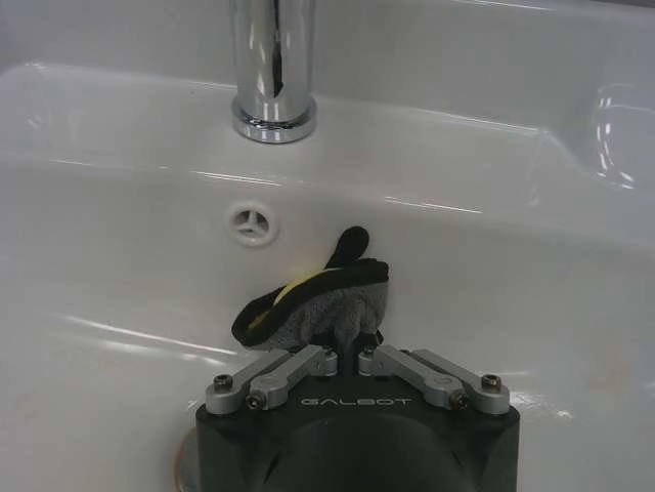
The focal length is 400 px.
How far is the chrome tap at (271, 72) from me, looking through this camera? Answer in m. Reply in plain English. The depth is 0.205 metres.
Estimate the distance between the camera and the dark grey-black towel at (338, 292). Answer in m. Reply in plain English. About 0.195 metres.
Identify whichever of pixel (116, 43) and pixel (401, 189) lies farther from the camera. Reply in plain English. Probably pixel (116, 43).
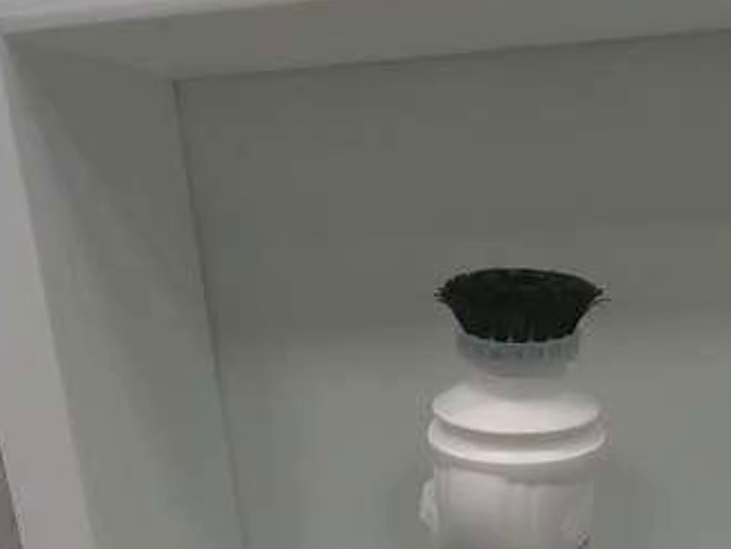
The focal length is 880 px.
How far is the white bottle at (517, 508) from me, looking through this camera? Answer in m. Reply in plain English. The depth is 0.181 metres.
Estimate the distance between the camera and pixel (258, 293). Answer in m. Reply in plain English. About 0.283 metres.
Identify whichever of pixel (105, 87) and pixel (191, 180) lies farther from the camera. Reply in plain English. Probably pixel (191, 180).
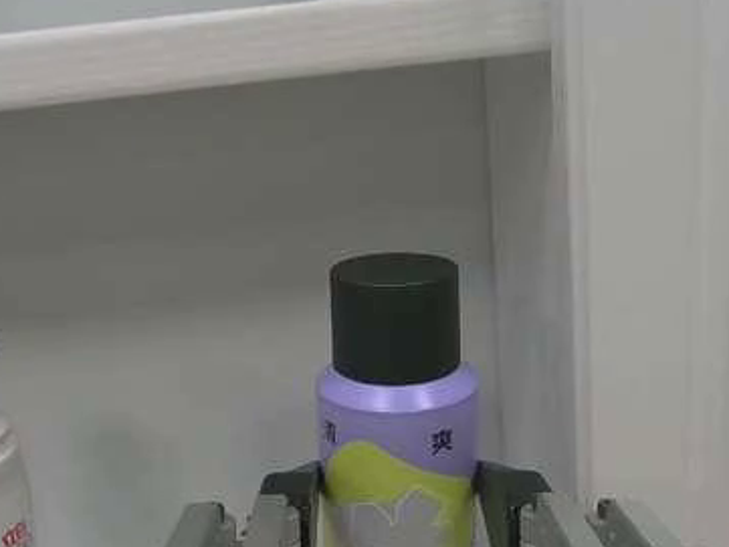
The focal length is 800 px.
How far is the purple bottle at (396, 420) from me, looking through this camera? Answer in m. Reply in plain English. The depth is 0.182 metres.
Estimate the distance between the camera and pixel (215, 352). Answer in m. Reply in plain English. About 0.309 metres.
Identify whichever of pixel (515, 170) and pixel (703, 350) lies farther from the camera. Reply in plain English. Probably pixel (515, 170).
